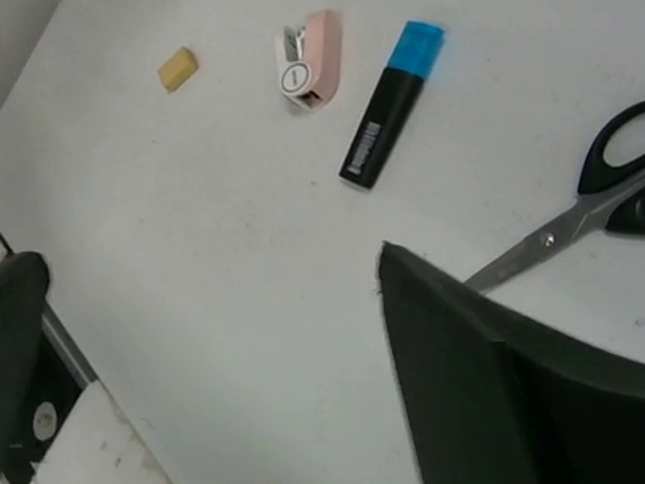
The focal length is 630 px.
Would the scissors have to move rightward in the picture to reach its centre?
no

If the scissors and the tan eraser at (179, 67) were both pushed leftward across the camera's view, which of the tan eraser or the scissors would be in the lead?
the tan eraser

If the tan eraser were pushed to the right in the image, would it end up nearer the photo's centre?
yes

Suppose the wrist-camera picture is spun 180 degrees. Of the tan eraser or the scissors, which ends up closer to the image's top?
the scissors

